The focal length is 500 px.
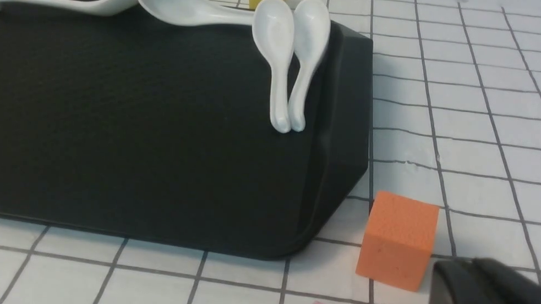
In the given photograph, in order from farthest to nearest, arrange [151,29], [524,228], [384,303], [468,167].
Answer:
[151,29] > [468,167] > [524,228] > [384,303]

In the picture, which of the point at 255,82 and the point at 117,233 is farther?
the point at 255,82

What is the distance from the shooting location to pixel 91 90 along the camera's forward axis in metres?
0.413

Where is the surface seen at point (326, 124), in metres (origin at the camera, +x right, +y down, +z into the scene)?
(0.040, -0.020, 0.359)

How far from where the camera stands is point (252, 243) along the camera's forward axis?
0.969 feet

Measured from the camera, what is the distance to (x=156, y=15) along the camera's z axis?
1.592 feet

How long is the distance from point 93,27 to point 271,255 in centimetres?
32.8

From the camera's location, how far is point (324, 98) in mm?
398

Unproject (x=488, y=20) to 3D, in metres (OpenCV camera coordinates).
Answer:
(0.236, -0.142, 0.552)

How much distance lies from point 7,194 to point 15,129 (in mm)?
70

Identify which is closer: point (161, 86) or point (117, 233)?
point (117, 233)

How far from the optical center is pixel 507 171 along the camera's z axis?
36.0 centimetres

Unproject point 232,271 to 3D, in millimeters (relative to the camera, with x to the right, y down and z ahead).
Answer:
(-22, 69, 284)

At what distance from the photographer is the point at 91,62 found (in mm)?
447

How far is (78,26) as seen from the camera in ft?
1.628

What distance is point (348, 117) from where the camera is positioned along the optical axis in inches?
13.76

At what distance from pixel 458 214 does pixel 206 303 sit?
0.172m

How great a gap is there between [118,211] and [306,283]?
12.7 centimetres

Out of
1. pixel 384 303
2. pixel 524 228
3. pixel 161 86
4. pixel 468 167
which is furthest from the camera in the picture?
pixel 161 86

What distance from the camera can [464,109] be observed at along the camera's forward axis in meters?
0.420

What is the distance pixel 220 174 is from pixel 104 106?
0.123 m

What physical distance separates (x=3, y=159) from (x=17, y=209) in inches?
2.18

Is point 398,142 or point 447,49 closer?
point 398,142
